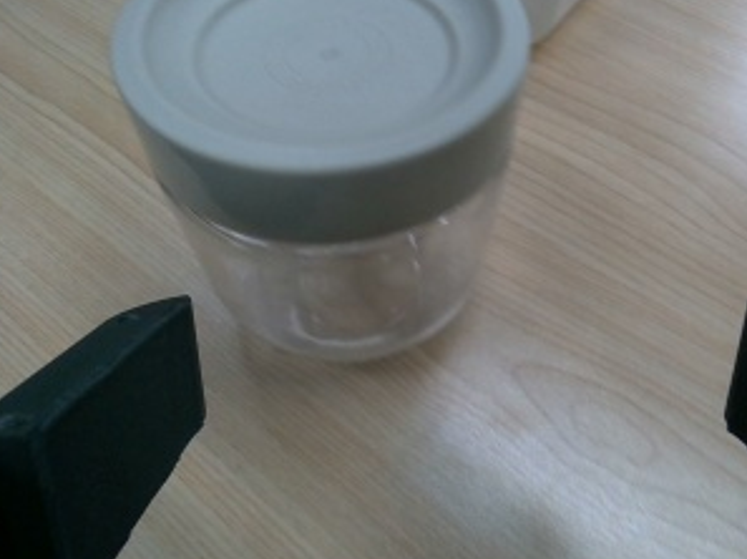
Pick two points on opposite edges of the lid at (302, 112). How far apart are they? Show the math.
Physical span ≈ 6.4 cm
Edge pixels: (132, 112), (511, 112)
Apparent span = 511 - 132 = 379 px
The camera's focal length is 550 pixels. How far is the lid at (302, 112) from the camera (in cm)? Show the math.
Distance = focal length · physical span / apparent span = 550 · 6.4 / 379 = 9.3 cm
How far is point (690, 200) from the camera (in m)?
0.198
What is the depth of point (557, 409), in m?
0.155
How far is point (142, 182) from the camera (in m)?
0.193
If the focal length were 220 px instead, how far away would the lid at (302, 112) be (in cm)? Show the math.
Distance = focal length · physical span / apparent span = 220 · 6.4 / 379 = 3.7 cm
